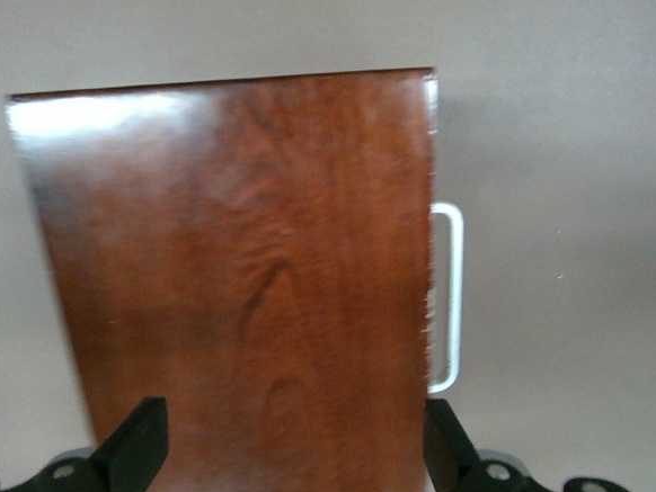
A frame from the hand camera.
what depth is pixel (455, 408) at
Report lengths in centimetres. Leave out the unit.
57

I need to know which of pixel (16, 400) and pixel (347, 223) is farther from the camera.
pixel (16, 400)

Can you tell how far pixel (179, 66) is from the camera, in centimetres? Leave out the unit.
46

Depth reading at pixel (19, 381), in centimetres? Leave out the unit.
55

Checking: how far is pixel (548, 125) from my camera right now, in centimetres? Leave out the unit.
47

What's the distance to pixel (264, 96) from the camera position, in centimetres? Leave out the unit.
26

